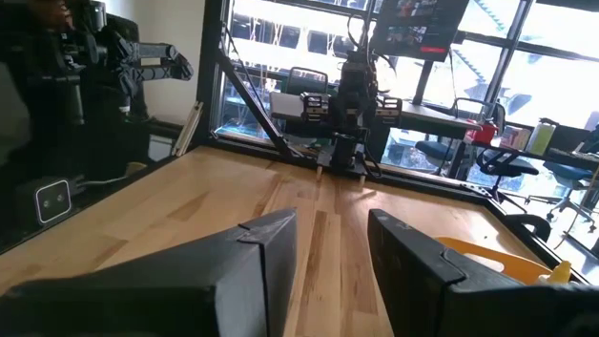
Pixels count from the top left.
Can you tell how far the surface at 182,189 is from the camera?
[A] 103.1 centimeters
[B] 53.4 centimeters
B
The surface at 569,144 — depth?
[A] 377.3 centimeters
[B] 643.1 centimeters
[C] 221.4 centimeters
C
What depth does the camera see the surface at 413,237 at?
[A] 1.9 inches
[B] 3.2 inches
B
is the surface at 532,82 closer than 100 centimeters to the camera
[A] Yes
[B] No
B
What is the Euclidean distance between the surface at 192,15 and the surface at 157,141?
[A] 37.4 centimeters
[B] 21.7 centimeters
A
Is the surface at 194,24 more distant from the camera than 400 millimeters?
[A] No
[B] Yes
B
